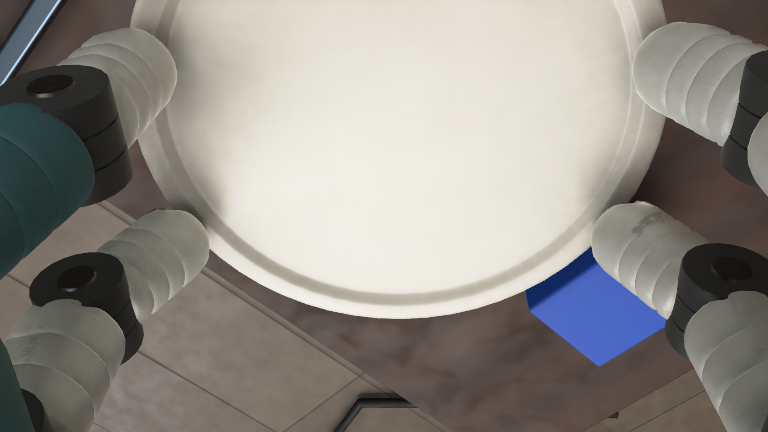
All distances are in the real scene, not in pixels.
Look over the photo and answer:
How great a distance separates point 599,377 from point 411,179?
11.98 inches

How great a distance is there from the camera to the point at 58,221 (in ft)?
0.322

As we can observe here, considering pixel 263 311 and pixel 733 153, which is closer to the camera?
pixel 733 153

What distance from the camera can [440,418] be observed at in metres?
0.433

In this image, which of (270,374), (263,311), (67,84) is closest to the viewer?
(67,84)

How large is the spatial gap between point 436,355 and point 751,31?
226mm

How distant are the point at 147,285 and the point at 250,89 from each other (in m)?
0.042

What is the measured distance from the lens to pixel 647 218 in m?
0.135

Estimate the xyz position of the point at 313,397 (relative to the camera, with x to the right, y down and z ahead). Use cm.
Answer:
(-16.9, 43.4, 168.9)

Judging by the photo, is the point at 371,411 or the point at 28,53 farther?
the point at 371,411

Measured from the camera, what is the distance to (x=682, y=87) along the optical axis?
0.111 m

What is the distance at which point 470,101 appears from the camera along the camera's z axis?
13.6 centimetres

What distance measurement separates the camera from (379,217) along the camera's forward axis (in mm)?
152

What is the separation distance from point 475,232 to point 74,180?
3.35 inches

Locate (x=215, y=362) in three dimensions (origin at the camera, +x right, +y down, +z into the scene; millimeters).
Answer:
(-389, 338, 1631)

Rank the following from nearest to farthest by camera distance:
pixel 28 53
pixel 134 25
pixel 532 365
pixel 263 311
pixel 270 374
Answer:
pixel 134 25, pixel 28 53, pixel 532 365, pixel 263 311, pixel 270 374

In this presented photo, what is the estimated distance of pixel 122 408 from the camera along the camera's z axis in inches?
68.25

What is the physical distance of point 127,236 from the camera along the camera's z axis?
137 millimetres

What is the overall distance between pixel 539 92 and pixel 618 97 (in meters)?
0.015

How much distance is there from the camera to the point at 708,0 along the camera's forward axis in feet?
0.930

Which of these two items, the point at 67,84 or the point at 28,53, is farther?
the point at 28,53

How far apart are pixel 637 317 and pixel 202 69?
234 mm

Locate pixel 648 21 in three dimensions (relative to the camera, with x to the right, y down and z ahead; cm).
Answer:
(4.7, -3.4, 12.4)
